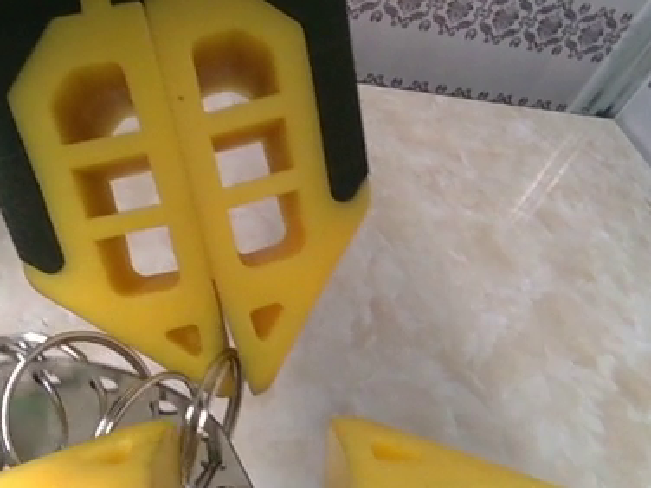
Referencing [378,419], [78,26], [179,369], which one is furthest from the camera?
[378,419]

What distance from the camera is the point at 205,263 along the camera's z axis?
0.098 meters

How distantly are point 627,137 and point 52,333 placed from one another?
692 mm

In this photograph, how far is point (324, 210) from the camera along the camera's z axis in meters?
0.099

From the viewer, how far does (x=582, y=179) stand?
721mm

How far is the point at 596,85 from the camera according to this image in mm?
874

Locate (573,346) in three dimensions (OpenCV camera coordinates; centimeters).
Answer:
(18.8, 7.7, 54.9)

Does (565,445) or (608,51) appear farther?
(608,51)

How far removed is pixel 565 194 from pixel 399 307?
269mm

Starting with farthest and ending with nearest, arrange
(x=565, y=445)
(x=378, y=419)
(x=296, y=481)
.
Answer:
(x=565, y=445) → (x=378, y=419) → (x=296, y=481)

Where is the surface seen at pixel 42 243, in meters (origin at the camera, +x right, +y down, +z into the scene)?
(-0.039, 0.000, 0.091)

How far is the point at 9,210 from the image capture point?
89 mm

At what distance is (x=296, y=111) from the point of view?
9.3 centimetres

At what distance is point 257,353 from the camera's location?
4.15 inches

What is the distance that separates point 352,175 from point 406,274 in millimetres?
444

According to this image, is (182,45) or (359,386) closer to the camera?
(182,45)

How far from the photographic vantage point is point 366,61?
0.776m

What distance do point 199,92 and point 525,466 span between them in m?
0.424

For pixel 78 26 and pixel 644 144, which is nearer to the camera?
pixel 78 26

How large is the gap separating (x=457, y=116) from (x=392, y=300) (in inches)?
11.25

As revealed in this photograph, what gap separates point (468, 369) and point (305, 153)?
42.5 cm

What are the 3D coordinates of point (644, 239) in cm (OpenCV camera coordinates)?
(30.2, -0.6, 68.4)

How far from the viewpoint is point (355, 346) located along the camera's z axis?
1.556 ft
